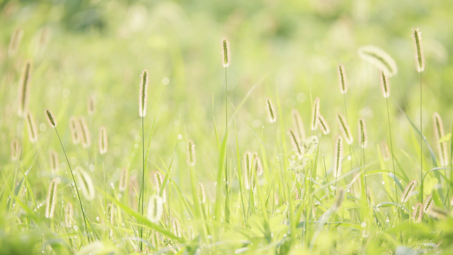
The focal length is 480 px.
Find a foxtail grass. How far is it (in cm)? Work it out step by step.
Pixel: (226, 64)
Edges: (226, 38), (227, 222)
Span in pixels = √((227 − 226)² + (222 − 38)²) = 184 px
Physical span ≈ 25.4 cm
Depth = focal length × physical span / span in pixels = 480 × 25.4 / 184 = 66.3 cm
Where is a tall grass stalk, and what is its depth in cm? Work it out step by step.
Pixel: (79, 200)
Edges: (47, 109), (89, 243)
Span in pixels = √((89 − 47)² + (243 − 109)²) = 140 px
Physical span ≈ 19.0 cm
Depth = focal length × physical span / span in pixels = 480 × 19.0 / 140 = 65.1 cm
